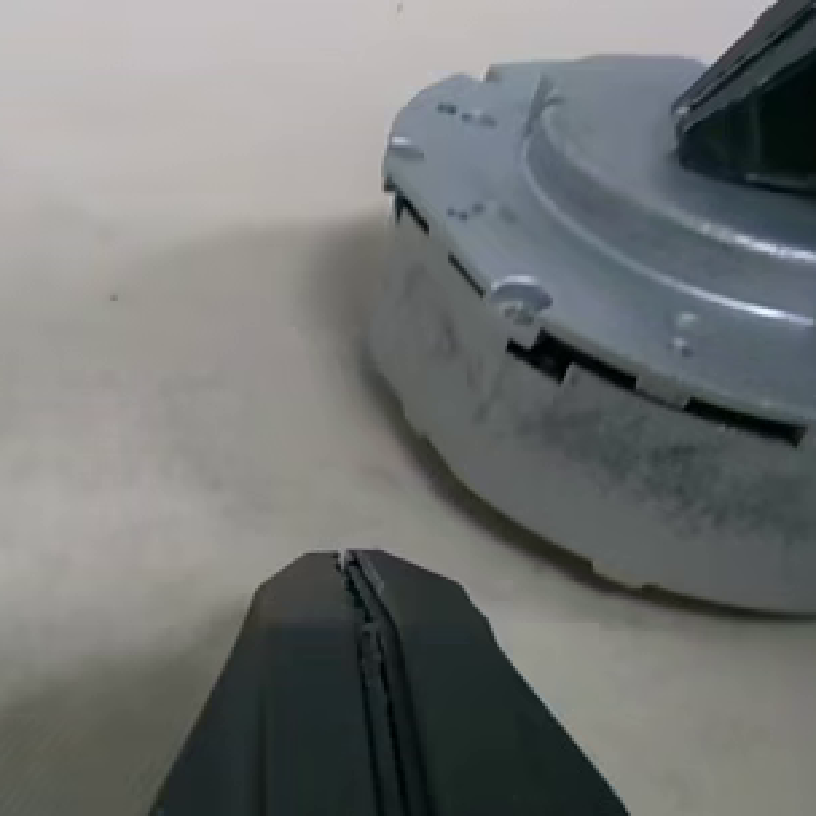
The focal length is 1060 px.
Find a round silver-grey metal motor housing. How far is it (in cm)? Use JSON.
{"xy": [693, 374], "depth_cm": 10.4}
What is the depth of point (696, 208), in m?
0.114
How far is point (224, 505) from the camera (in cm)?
12.5
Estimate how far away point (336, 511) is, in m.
0.127
